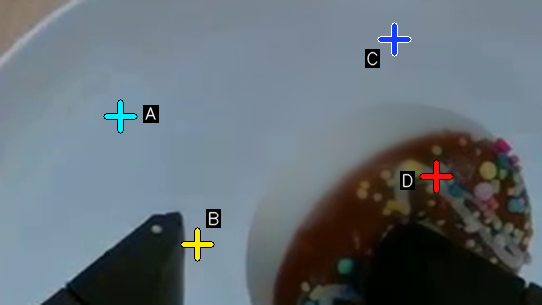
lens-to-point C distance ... 14.5 cm
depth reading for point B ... 14.8 cm
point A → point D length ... 7.1 cm
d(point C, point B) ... 6.6 cm
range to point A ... 13.8 cm
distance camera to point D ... 10.3 cm
